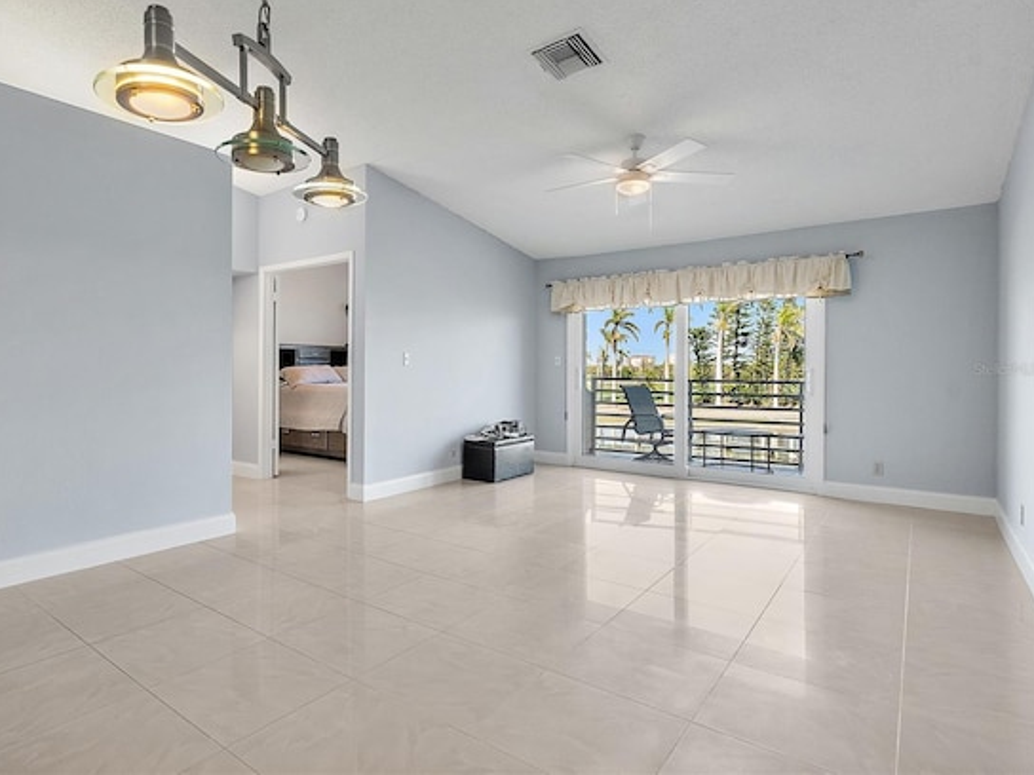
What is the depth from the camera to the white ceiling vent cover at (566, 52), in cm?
310.9
